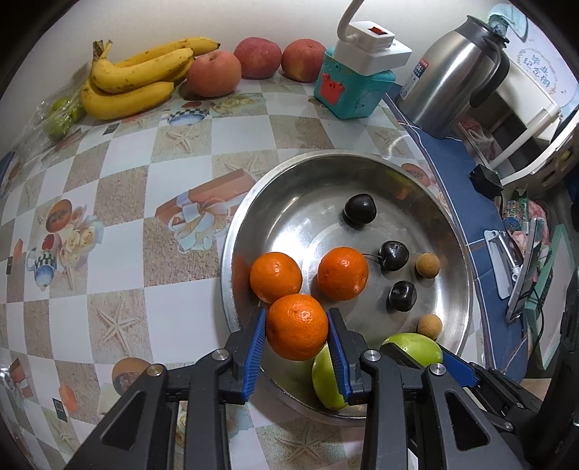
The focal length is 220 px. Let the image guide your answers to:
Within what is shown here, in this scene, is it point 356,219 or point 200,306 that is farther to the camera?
point 356,219

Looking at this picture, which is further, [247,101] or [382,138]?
[382,138]

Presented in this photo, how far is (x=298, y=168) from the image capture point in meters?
0.18

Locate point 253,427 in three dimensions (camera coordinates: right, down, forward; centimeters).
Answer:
(-3.0, 13.2, 13.0)

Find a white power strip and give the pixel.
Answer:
[373, 45]

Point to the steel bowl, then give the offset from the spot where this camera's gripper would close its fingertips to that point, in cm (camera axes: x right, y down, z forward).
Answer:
(460, 253), offset (17.4, -3.6, 5.4)

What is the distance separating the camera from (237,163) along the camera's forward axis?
197 millimetres

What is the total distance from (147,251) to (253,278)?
98mm

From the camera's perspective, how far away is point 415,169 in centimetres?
25.3

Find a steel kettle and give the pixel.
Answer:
(449, 76)

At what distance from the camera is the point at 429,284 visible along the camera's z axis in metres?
0.20

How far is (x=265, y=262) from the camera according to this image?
0.14 meters

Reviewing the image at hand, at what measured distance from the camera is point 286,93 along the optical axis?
0.830 feet

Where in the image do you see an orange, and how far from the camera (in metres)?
(297,326), 0.102 metres

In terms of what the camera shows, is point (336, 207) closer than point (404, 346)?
No

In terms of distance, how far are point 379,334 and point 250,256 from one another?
0.13 m

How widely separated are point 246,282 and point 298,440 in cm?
13.6

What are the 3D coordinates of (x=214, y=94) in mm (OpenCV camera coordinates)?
(-100, -204, 216)

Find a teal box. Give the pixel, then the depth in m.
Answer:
(353, 87), 0.201 m

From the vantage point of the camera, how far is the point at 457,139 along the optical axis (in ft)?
1.12

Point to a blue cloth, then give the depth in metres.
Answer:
(452, 170), 0.285 metres

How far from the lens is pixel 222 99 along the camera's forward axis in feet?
0.74

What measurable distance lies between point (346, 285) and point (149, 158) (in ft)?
0.73
